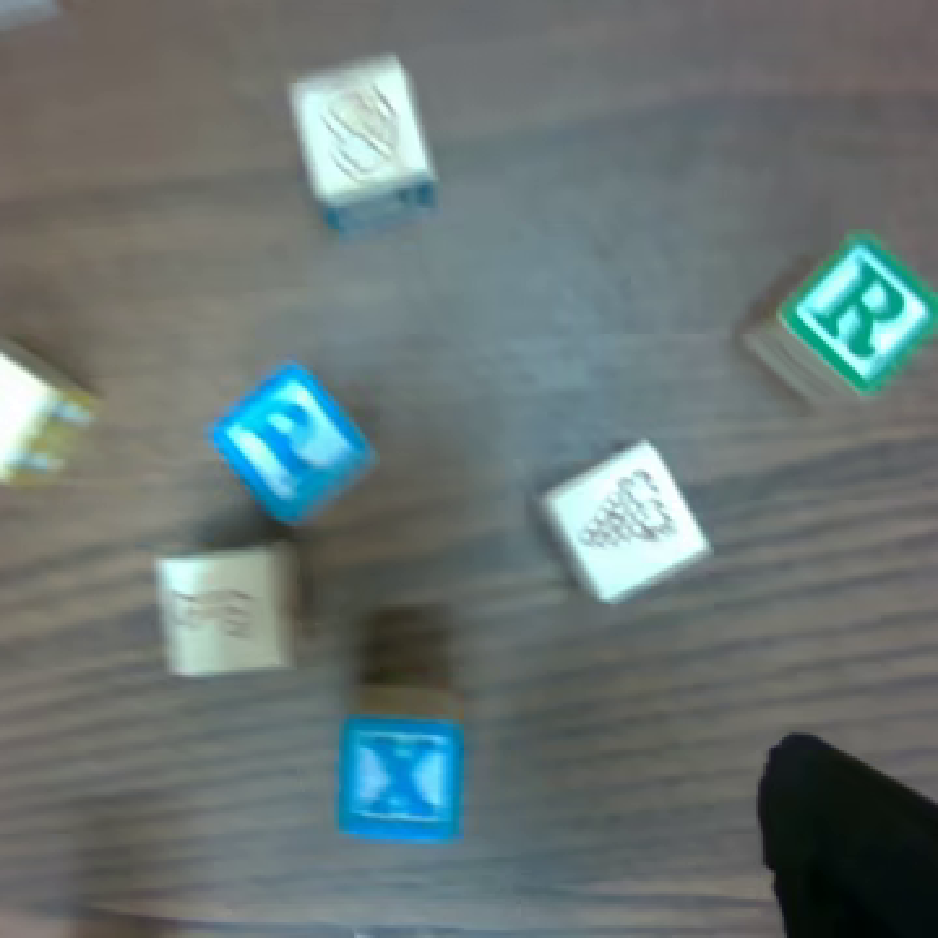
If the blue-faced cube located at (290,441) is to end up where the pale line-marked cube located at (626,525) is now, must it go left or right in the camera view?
Right.

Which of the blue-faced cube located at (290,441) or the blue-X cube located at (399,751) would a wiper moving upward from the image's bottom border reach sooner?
The blue-X cube.

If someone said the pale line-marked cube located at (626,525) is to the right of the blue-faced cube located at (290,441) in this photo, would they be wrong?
No.

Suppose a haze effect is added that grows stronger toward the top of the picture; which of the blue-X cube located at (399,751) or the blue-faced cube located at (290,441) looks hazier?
The blue-faced cube.

